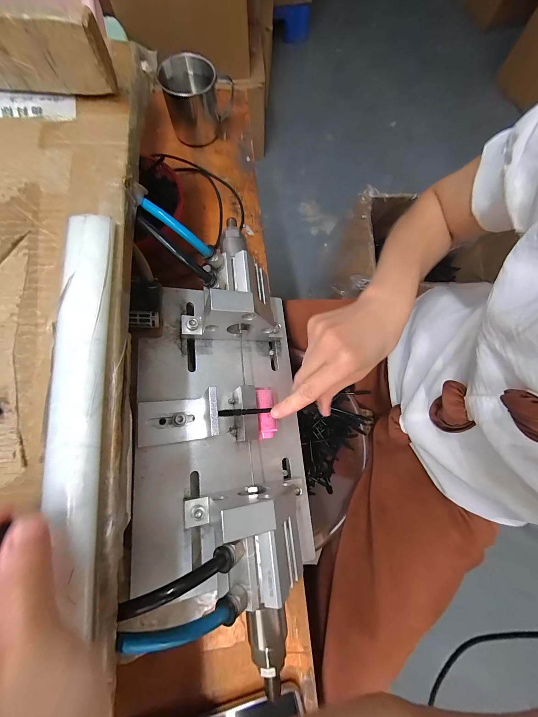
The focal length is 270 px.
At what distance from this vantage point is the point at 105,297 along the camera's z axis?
0.169m

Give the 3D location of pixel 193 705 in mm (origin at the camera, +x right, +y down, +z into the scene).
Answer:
(-67, 305, 234)

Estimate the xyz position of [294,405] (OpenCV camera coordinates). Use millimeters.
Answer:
(22, 40, 231)

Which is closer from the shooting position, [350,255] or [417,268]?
[417,268]

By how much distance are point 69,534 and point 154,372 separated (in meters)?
0.140

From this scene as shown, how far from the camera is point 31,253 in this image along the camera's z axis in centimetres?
18.0

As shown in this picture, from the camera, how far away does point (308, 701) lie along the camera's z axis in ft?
0.778

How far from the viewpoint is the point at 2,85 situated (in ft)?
0.677

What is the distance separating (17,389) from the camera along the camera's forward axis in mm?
160

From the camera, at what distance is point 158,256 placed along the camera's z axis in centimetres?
32.2

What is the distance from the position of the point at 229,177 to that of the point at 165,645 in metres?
0.480

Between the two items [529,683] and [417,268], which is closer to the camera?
[417,268]

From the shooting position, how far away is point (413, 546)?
0.362 metres

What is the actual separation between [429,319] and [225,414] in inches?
12.85

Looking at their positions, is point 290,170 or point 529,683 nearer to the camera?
point 529,683

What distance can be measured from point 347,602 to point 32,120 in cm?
58.7

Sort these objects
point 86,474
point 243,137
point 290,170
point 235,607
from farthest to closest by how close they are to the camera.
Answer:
point 290,170
point 243,137
point 235,607
point 86,474

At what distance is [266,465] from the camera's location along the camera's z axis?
0.265 meters

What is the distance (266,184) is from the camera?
4.732ft

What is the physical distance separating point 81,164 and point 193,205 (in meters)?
0.184

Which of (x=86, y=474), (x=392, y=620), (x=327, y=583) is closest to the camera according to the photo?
(x=86, y=474)

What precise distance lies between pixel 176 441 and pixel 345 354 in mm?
163

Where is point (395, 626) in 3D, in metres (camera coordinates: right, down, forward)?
(0.149, 0.318, 0.315)
